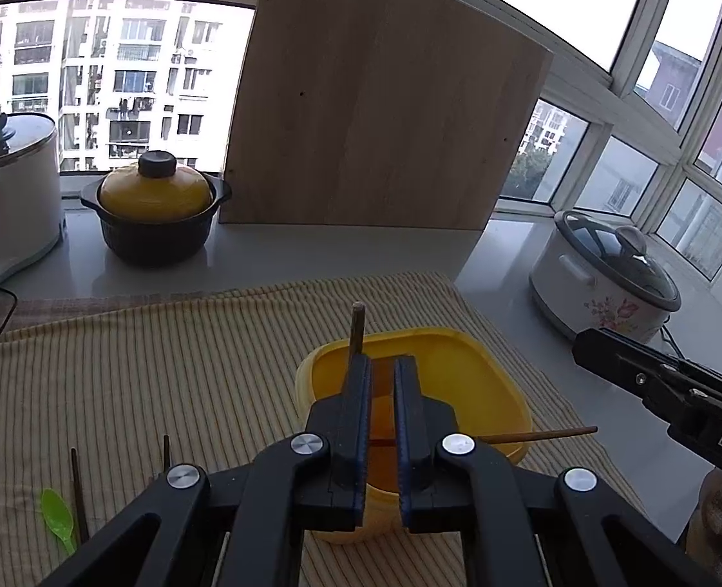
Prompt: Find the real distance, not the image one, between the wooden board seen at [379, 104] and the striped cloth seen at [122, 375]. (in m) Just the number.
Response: 0.497

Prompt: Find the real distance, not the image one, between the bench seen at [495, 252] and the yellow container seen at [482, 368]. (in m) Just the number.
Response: 0.544

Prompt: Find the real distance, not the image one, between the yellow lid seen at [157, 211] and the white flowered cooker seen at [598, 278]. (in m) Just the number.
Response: 0.587

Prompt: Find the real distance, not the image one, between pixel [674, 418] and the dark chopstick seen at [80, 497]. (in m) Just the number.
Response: 0.367

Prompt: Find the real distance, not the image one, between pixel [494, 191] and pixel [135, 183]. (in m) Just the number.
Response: 0.670

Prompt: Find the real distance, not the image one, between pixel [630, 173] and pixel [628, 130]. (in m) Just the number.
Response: 0.398

